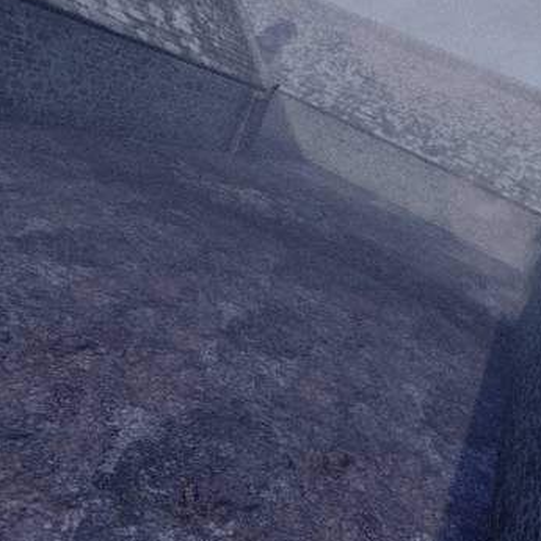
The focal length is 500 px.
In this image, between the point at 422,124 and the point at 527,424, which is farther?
the point at 422,124

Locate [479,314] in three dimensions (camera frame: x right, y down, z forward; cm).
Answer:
(603, 128, 1382)

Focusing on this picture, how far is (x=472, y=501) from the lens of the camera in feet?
19.3

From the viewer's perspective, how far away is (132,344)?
21.1 feet

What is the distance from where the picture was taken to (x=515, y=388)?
8711 millimetres

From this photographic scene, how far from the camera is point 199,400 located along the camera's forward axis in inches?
230

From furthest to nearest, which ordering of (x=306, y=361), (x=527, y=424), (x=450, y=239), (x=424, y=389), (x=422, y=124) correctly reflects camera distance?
1. (x=422, y=124)
2. (x=450, y=239)
3. (x=424, y=389)
4. (x=306, y=361)
5. (x=527, y=424)

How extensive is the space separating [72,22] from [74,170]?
4.26m

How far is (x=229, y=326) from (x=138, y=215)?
4.08 metres

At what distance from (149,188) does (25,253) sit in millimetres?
5388

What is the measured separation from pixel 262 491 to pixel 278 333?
11.4 feet

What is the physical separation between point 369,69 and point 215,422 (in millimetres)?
29949

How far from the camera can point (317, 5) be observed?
115 ft

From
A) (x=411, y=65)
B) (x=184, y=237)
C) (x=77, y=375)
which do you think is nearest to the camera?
(x=77, y=375)

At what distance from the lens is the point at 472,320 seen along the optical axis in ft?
42.7

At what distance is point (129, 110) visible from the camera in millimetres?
16217

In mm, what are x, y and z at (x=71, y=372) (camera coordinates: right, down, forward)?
(-2087, 1105, 5552)

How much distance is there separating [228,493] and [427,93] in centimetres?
2992

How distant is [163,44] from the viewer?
52.3 feet

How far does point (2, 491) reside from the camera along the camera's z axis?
401cm

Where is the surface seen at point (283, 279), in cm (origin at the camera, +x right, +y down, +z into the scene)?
(30, 22, 1043)

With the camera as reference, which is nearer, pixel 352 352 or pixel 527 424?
pixel 527 424
